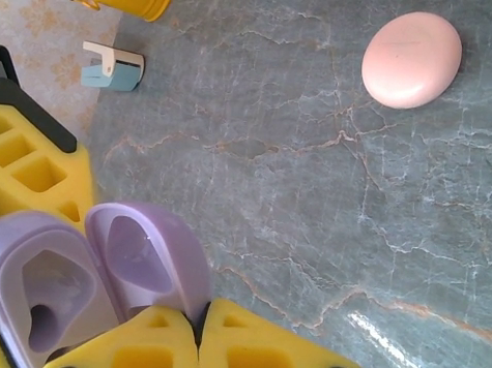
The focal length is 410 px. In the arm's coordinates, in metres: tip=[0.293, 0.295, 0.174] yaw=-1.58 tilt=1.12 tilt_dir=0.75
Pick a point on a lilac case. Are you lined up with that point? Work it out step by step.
Lilac case: at (48, 293)
Going straight down, the gripper lands at: (489, 300)
Gap right in the picture ≈ -0.008 m
Gap up in the picture ≈ 0.007 m
Picture right, in the arm's axes = (cos(yaw), sin(yaw)) = (cos(-1.58), sin(-1.58)) = (-0.009, -1.000)
Picture up, in the arm's axes = (-sin(yaw), cos(yaw)) = (1.000, -0.009)
Move = gap right × picture right + gap up × picture up = -0.008 × (-0.009, -1.000) + 0.007 × (1.000, -0.009) = (0.007, 0.008) m
Goal = tip + move = (0.293, 0.295) + (0.007, 0.008) = (0.300, 0.303) m
Distance to move = √(0.007² + 0.008²) = 0.011 m
Lined up (within 0.02 m)? 0.011 < 0.02, so yes
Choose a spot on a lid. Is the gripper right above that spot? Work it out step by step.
Lid: at (144, 258)
Going straight down, the gripper lands at: (489, 300)
Gap right in the picture ≈ 0.004 m
Gap up in the picture ≈ 0.013 m
Picture right, in the arm's axes = (cos(yaw), sin(yaw)) = (cos(-1.58), sin(-1.58)) = (-0.009, -1.000)
Picture up, in the arm's axes = (-sin(yaw), cos(yaw)) = (1.000, -0.009)
Move = gap right × picture right + gap up × picture up = 0.004 × (-0.009, -1.000) + 0.013 × (1.000, -0.009) = (0.013, -0.004) m
Goal = tip + move = (0.293, 0.295) + (0.013, -0.004) = (0.306, 0.291) m
Distance to move = √(0.013² + (-0.004)²) = 0.014 m
Lined up (within 0.02 m)? 0.014 < 0.02, so yes
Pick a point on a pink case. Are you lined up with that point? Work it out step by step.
Pink case: at (411, 59)
Going straight down, the gripper lands at: (489, 300)
Gap right in the picture ≈ -0.006 m
Gap up in the picture ≈ 0.116 m
Picture right, in the arm's axes = (cos(yaw), sin(yaw)) = (cos(-1.58), sin(-1.58)) = (-0.009, -1.000)
Picture up, in the arm's axes = (-sin(yaw), cos(yaw)) = (1.000, -0.009)
Move = gap right × picture right + gap up × picture up = -0.006 × (-0.009, -1.000) + 0.116 × (1.000, -0.009) = (0.116, 0.005) m
Goal = tip + move = (0.293, 0.295) + (0.116, 0.005) = (0.409, 0.300) m
Distance to move = √(0.116² + 0.005²) = 0.116 m
Lined up (within 0.02 m)? 0.116 ≥ 0.02, so no
